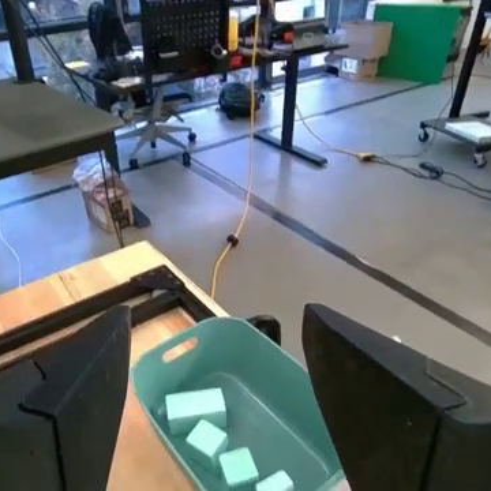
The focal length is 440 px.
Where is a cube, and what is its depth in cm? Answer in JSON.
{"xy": [197, 404], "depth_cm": 45.8}
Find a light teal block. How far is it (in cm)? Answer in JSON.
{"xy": [206, 438], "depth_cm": 42.3}
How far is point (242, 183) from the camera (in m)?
2.93
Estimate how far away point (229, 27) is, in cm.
222.1
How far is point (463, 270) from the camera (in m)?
2.03
